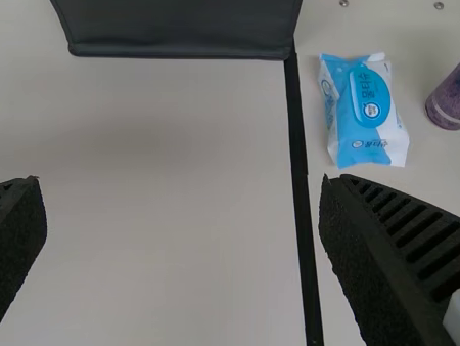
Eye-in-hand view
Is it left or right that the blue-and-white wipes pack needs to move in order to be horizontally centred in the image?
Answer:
left
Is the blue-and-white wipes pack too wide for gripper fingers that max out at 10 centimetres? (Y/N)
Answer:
N
